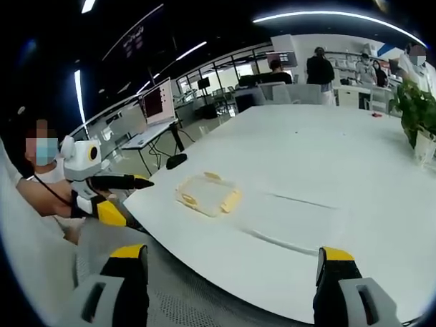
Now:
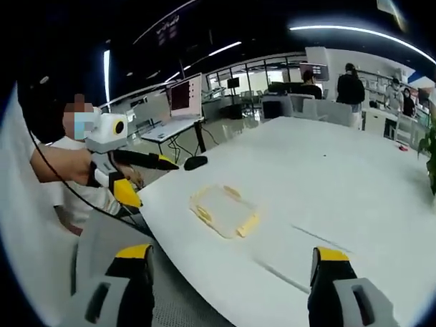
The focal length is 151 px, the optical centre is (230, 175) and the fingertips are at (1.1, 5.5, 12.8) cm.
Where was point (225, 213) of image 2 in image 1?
[209, 196]
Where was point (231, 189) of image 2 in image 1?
[211, 174]
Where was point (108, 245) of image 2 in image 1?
[105, 240]
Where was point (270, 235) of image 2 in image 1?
[253, 206]
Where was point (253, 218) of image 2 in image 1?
[235, 195]
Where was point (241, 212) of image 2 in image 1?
[223, 192]
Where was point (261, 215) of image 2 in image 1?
[242, 191]
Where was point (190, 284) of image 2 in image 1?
[185, 265]
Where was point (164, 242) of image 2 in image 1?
[156, 234]
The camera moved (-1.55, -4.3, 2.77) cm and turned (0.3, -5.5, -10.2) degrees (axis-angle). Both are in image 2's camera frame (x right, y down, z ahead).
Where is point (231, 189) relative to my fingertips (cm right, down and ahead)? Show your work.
Match in image 1: (211, 174)
Lens distortion: small
Corrected for the turn = (211, 174) rotated by (-0.3, 5.5, 10.2) degrees = (226, 173)
Disparity in y = 173 - 189 = -16 px
Pixels from centre = 173 - 175 = -2 px
Depth = (focal length * move down - pixels from centre * move ahead) / disparity = (151 * (-4.3) - (-2) * 2.77) / (-16) = (-649.3 - (-5.54)) / (-16) = -643.76 / (-16) = 40.2 cm
Right of the camera: about 0.4 cm
Down from the camera: about 4.0 cm
From the fingertips = (right, down, depth) - fingertips = (0.4, 4.0, 40.2) - (1.1, 5.5, 12.8) = (-0.7, -1.5, 27.4) cm
Between the fingers? no
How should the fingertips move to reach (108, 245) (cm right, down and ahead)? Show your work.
Match in image 1: (105, 240)
Lens distortion: too large to triangulate
Estimated depth: about 18.1 cm
Right of the camera: about -21.5 cm
Down from the camera: about 12.4 cm
From the fingertips = (right, down, depth) - fingertips = (-21.5, 12.4, 18.1) - (1.1, 5.5, 12.8) = (-22.6, 6.9, 5.3) cm
Between the fingers? no
